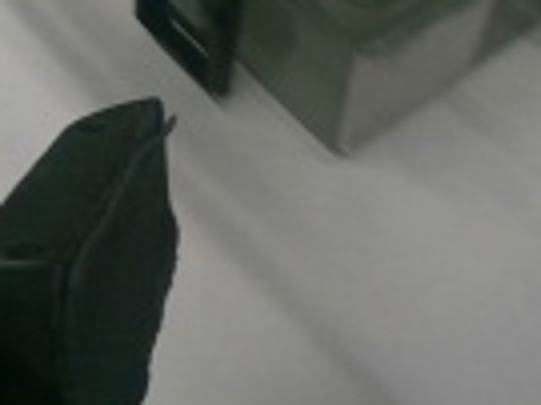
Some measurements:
Question: If you measured from the camera, would point x=526, y=122 or point x=198, y=354 be closer?
Answer: Point x=198, y=354, it seems.

Question: How far does the camera sit from point x=290, y=318?
Answer: Maybe 5.8 inches.

Question: How far from the camera would you say point x=318, y=194 is?
Answer: About 6.3 inches.

Question: Where along the depth axis is point x=518, y=286, counting from the camera?
Answer: Estimated at 6.0 inches.

Question: Tell me how far it is between point x=530, y=382 and point x=478, y=114.
Answer: They're about 2.2 inches apart.

